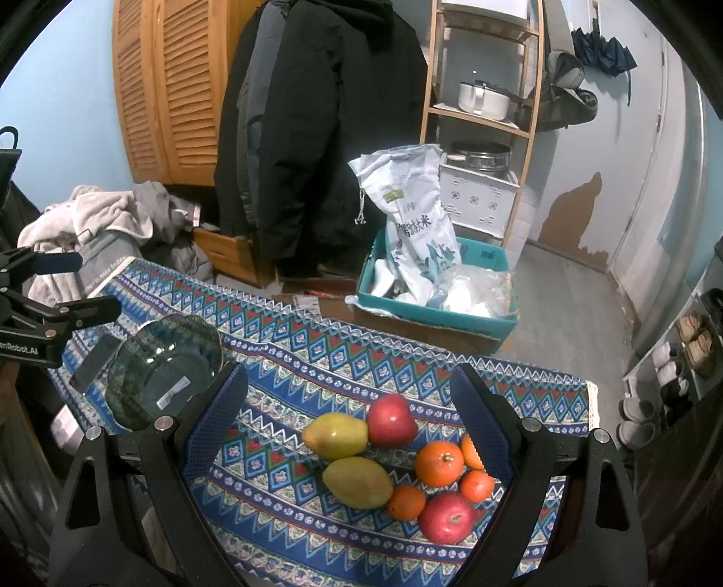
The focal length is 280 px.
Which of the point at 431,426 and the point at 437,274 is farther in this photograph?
the point at 437,274

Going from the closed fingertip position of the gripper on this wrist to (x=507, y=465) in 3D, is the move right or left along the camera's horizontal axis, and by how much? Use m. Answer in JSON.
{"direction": "right", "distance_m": 0.044}

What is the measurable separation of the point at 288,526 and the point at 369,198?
22.25 inches

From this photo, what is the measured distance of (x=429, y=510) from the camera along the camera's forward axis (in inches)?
9.45

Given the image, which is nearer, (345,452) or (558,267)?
(345,452)

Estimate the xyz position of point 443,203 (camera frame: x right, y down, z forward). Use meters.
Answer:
(0.251, -0.239, 0.698)

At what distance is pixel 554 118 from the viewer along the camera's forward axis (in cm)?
48.9

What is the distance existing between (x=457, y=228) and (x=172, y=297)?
74.6 cm

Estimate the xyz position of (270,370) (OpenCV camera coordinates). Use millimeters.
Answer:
(-118, 116, 395)

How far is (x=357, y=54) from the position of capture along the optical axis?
451 mm

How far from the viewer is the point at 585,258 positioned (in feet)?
4.12

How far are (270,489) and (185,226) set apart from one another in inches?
40.06

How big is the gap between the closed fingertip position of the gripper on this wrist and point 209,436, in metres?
0.07

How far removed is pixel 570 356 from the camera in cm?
83.3

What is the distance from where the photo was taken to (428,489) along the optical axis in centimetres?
29.2

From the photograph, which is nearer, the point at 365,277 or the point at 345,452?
the point at 345,452

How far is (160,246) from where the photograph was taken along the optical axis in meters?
0.85

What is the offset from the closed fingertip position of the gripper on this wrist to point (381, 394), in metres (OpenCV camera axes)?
(0.045, 0.115, 0.263)

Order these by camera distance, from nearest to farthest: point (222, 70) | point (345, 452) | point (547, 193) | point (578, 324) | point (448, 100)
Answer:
point (345, 452), point (222, 70), point (448, 100), point (578, 324), point (547, 193)

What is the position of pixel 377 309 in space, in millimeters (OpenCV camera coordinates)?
(56, 37, 573)

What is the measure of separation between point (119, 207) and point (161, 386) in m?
0.54

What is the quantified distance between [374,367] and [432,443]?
149mm

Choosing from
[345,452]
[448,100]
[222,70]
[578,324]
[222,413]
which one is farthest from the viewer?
[578,324]

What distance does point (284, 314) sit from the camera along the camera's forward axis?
1.592 feet

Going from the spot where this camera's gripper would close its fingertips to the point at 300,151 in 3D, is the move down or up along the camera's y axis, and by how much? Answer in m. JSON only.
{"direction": "up", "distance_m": 0.331}

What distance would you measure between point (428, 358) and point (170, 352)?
451 millimetres

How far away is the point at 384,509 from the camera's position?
0.891 feet
